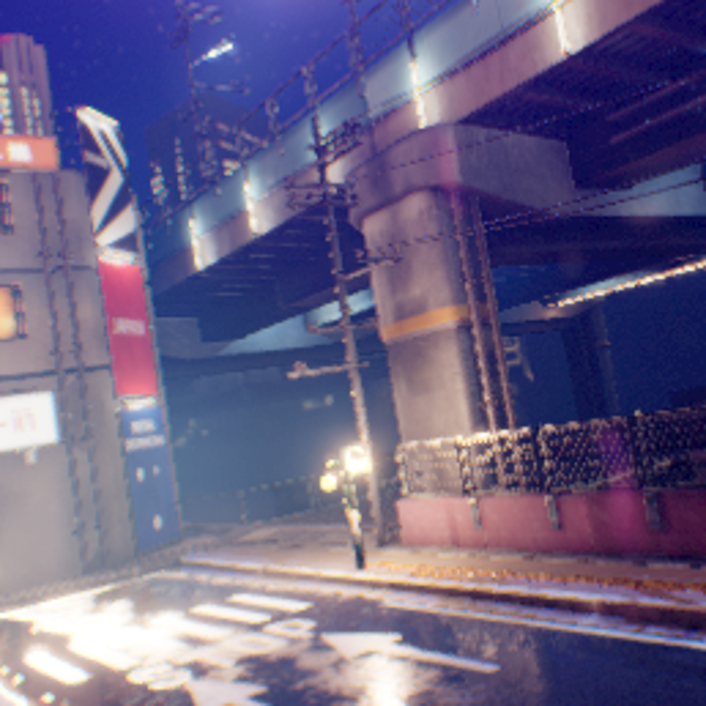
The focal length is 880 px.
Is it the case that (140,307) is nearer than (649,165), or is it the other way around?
(649,165)

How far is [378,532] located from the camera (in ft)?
66.0

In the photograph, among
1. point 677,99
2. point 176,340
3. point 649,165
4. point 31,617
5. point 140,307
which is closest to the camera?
point 677,99

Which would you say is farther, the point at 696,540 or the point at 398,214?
the point at 398,214

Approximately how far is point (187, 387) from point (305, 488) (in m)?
33.8

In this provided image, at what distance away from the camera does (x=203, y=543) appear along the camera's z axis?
28.7m

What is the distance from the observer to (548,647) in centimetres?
1078

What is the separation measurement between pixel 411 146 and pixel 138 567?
13.9 meters

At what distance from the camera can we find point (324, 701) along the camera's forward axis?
1078cm

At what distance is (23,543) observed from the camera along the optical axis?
86.2ft

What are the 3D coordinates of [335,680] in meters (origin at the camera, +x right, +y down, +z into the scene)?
(-0.08, 4.09, 11.56)

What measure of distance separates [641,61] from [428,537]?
1127 centimetres

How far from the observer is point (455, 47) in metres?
19.7

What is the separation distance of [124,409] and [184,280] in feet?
28.1

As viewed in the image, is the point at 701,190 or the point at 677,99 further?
the point at 701,190

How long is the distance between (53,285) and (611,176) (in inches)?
636

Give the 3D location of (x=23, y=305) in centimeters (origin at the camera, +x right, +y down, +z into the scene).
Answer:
(-894, -148, 2718)

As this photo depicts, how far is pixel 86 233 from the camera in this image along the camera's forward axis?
92.7 feet

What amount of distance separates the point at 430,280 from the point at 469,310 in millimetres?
1146

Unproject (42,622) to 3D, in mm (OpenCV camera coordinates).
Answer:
(-6429, 5794, 21219)

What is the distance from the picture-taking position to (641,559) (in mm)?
13266

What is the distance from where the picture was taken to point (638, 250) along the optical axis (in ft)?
81.1

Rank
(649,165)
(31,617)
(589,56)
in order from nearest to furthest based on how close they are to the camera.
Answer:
(589,56), (649,165), (31,617)
